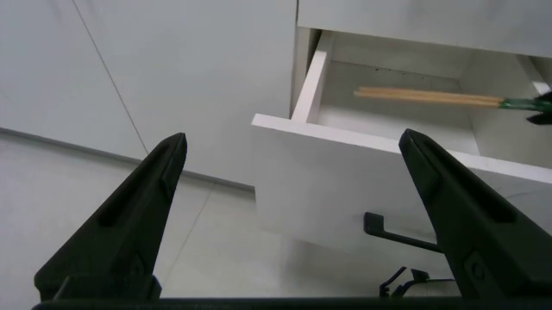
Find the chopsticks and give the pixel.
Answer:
(428,97)

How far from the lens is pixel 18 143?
963 mm

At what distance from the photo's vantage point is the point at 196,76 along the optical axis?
0.525 meters

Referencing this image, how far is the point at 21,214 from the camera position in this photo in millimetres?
801

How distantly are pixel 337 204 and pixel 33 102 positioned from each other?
0.824 metres

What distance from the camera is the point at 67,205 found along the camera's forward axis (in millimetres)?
817

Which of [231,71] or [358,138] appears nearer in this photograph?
[358,138]

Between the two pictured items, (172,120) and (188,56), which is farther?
(172,120)

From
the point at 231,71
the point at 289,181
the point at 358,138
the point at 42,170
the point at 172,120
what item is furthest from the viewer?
the point at 42,170

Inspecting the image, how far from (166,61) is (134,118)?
0.687ft

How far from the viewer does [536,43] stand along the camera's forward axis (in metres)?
0.355

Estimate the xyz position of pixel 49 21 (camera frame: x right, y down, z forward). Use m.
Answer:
(-0.423, -0.259, 0.529)

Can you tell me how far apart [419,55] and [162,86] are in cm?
54.9

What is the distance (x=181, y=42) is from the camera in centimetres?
48.3

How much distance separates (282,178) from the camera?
0.328 m

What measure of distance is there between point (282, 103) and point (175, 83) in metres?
0.215

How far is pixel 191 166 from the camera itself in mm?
739

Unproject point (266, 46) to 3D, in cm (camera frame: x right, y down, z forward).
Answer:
(-1.1, -17.8, 44.8)
